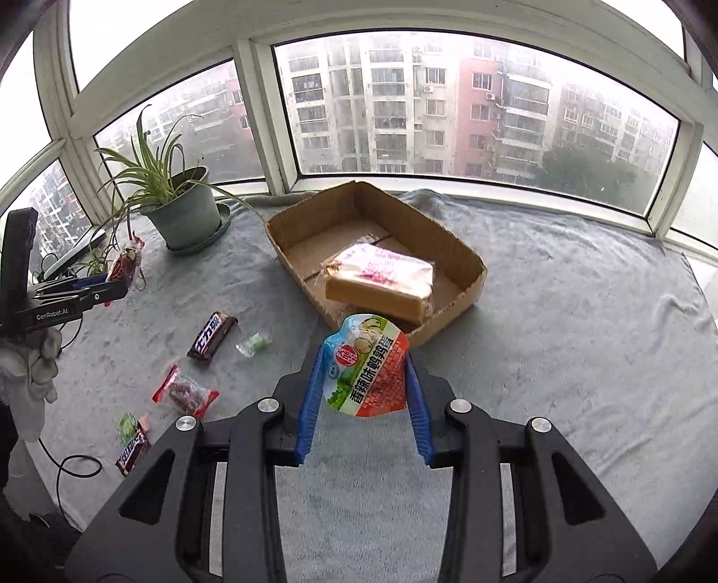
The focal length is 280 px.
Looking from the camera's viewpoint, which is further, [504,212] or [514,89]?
[504,212]

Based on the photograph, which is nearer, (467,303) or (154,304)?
(467,303)

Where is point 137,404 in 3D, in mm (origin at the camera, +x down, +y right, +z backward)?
(162, -297, -253)

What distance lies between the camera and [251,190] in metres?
0.539

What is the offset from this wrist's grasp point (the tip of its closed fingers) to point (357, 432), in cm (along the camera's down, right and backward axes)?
(10.5, -0.4, -10.7)

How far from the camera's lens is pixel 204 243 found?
1.442 feet

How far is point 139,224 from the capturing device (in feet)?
1.879

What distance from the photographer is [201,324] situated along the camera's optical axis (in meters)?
0.336

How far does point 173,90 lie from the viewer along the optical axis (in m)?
0.384

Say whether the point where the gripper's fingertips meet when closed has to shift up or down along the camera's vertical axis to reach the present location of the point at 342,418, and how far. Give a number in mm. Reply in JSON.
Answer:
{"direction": "down", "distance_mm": 95}

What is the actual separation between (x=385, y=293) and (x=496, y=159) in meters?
0.365

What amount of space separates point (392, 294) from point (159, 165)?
0.445 metres

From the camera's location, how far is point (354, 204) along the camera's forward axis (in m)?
0.440

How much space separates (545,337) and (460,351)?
115 millimetres

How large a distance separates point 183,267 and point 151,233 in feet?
0.753

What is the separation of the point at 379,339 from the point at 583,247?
0.471 m

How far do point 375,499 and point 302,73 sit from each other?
0.592m

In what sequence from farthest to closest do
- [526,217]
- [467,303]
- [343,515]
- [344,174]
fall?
[344,174] → [526,217] → [467,303] → [343,515]

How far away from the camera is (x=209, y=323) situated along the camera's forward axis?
12.22 inches

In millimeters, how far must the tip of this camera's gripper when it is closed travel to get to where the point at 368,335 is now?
25

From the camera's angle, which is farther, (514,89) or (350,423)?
(514,89)

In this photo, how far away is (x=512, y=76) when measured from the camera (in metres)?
0.303

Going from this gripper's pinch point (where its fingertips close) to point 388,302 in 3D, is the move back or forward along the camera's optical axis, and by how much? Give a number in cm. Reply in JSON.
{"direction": "forward", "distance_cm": 14.1}

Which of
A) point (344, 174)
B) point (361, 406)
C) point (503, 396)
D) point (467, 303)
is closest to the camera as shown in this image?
point (361, 406)

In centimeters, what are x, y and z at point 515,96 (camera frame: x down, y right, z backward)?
(-31.3, 25.8, -32.9)

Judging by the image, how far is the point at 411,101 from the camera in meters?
0.387

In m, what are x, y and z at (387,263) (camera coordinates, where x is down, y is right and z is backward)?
(-0.022, 0.030, -0.303)
